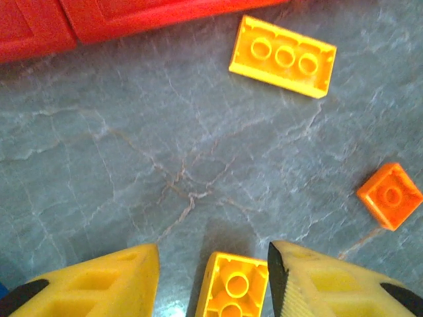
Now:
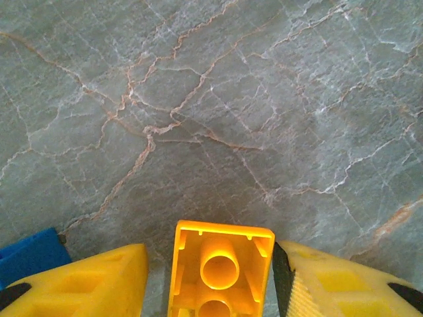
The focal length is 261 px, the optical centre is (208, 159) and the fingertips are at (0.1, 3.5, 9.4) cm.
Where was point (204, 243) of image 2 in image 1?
[229, 267]
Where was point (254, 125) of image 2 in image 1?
[255, 196]
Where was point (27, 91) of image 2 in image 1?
[118, 165]
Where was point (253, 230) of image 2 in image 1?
[258, 260]
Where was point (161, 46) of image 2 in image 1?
[204, 145]
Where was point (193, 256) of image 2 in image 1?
[220, 276]
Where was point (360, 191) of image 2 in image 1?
[316, 241]
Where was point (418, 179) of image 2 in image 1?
[349, 235]
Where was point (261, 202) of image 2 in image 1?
[257, 245]
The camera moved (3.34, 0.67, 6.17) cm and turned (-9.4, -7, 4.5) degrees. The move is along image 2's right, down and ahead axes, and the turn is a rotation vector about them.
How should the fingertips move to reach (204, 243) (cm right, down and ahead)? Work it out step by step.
In image 1: (229, 267)
Lens distortion: small
Without the rotation = (229, 267) rotated by (9.4, 7, -4.5) degrees = (266, 218)
Parallax in x = 266 − 204 = 62 px
Pixels from centre = 266 − 208 = 58 px
Depth = (focal length × move right − pixels from centre × move ahead) ÷ parallax = (261 × 3.34 − 58 × 6.17) ÷ 62 = (871.74 − 357.86) ÷ 62 = 513.88 ÷ 62 = 8.3 cm
Right of the camera = (x − centre x) × depth ÷ focal length = (204 − 208) × 8.3 ÷ 261 = -0.1 cm
Down from the camera = (y − centre y) × depth ÷ focal length = (243 − 159) × 8.3 ÷ 261 = 2.7 cm
Offset = (right, down, depth) − fingertips = (-0.1, 2.7, 8.3) − (0.1, 3.5, 9.4) = (-0.2, -0.8, -1.1) cm
Between the fingers? maybe
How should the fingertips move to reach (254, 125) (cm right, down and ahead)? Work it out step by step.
In image 1: (255, 196)
Lens distortion: small
Without the rotation = (255, 196) rotated by (9.4, 7, -4.5) degrees = (289, 148)
Parallax in x = 289 − 254 = 35 px
Pixels from centre = 289 − 208 = 81 px
Depth = (focal length × move right − pixels from centre × move ahead) ÷ parallax = (261 × 3.34 − 81 × 6.17) ÷ 35 = (871.74 − 499.77) ÷ 35 = 371.97 ÷ 35 = 10.6 cm
Right of the camera = (x − centre x) × depth ÷ focal length = (254 − 208) × 10.6 ÷ 261 = 1.9 cm
Down from the camera = (y − centre y) × depth ÷ focal length = (125 − 159) × 10.6 ÷ 261 = -1.4 cm
Offset = (right, down, depth) − fingertips = (1.9, -1.4, 10.6) − (0.1, 3.5, 9.4) = (1.8, -4.9, 1.2) cm
Between the fingers? no
